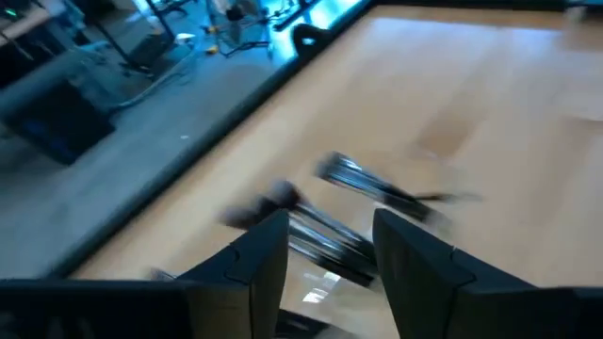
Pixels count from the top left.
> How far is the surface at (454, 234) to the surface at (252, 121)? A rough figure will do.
It comes to 32 cm.
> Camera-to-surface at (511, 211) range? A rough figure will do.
Approximately 26 cm.
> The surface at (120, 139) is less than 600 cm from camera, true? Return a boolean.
True
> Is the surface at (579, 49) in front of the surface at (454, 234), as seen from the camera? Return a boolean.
False
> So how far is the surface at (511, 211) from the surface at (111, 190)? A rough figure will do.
It comes to 245 cm.
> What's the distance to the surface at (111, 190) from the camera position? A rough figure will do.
Roughly 215 cm from the viewpoint.
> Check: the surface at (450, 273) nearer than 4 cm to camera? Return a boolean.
False
